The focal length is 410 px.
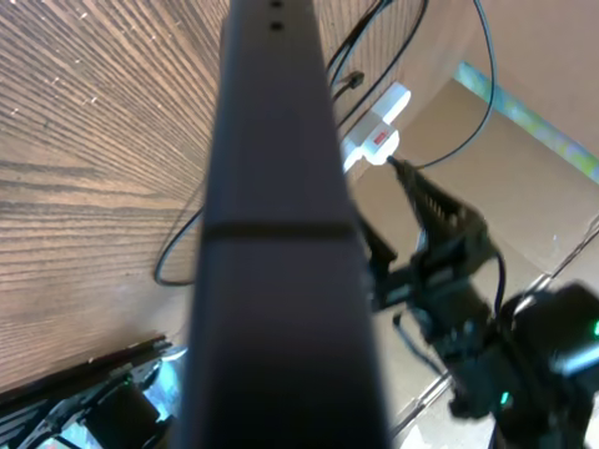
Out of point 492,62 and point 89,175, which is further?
point 492,62

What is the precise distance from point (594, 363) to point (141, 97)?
36.5 cm

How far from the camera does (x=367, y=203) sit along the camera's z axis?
3.197 ft

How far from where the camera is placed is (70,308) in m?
0.286

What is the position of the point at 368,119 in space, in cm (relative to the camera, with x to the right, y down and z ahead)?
(9.2, -14.2, 55.7)

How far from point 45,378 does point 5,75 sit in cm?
30.6

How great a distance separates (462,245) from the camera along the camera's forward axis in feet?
1.042

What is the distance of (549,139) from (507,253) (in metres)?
0.266

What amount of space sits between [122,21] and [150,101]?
0.050m

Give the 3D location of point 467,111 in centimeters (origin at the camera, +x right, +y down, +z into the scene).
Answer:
(38.1, -25.9, 95.9)

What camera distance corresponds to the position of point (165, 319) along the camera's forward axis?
50.9cm

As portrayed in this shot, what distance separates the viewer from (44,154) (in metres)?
0.169

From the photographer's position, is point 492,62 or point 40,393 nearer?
point 40,393

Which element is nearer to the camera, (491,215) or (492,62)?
(492,62)

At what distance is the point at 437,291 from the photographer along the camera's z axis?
32.7 cm

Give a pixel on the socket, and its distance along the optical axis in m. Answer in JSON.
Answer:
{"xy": [381, 122], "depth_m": 0.551}

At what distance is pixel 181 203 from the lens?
1.019ft

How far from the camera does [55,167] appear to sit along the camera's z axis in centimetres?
17.9
